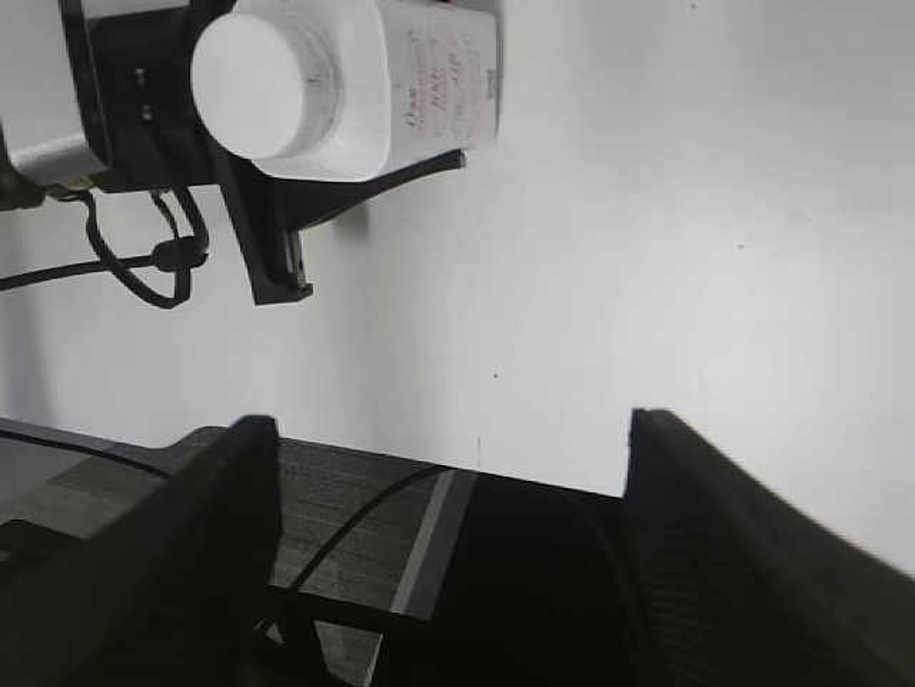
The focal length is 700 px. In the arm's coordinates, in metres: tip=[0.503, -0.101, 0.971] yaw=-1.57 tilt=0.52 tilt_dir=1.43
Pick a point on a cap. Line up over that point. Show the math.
Cap: pixel (273, 86)
Going straight down, the gripper lands at: (680, 235)
Offset right in the image ≈ -0.087 m
Offset up in the image ≈ 0.058 m
Image right, in the arm's axes = (cos(yaw), sin(yaw)) = (cos(-1.57), sin(-1.57)) = (0.001, -1.000)
Image up, in the arm's axes = (-sin(yaw), cos(yaw)) = (1.000, 0.001)
Move = offset right × image right + offset up × image up = -0.087 × (0.001, -1.000) + 0.058 × (1.000, 0.001) = (0.058, 0.087) m
Target = tip + move = (0.503, -0.101) + (0.058, 0.087) = (0.561, -0.014) m
Distance to move = √(0.058² + 0.087²) = 0.105 m
Lined up already (within 0.02 m)? 0.105 ≥ 0.02, so no
